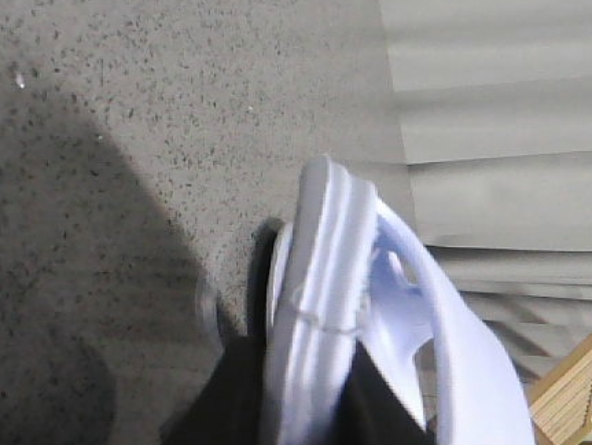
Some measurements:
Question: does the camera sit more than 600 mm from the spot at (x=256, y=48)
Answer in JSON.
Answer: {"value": false}

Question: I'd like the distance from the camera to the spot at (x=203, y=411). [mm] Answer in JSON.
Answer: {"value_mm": 89}

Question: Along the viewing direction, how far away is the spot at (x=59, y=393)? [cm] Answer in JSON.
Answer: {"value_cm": 20.5}

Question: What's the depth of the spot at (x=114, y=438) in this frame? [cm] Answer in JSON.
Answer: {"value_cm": 23.4}

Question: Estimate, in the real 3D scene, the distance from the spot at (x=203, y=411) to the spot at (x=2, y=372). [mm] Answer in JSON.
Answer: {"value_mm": 114}

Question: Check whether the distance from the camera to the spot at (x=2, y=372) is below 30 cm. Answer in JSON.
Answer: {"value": true}

